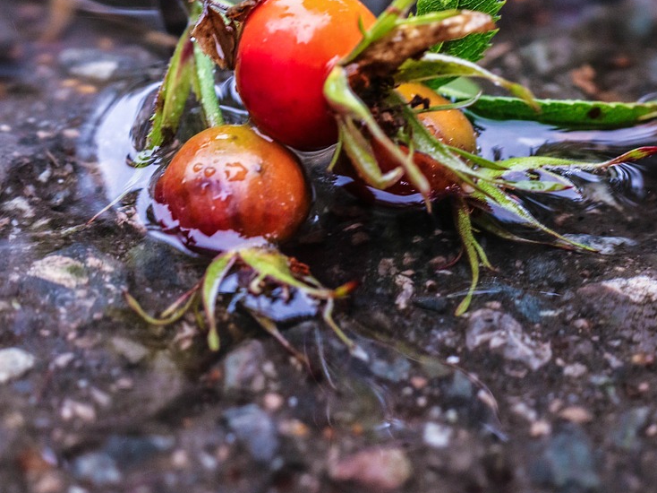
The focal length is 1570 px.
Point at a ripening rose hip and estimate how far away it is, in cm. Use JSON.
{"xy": [296, 60], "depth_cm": 14.4}
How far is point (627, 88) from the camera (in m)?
0.193
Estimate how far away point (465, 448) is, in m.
0.140
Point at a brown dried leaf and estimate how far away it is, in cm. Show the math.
Position in the image: (415, 42)
Endpoints: (348, 69), (486, 13)
Size in pixels = sqrt((486 - 348)^2 + (69 - 13)^2) = 149 px
Physical size: about 1.3 cm
Distance from the camera = focal length * physical size / size in pixels = 1570 * 1.3 / 149 = 13.7 cm
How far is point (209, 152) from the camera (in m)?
0.147
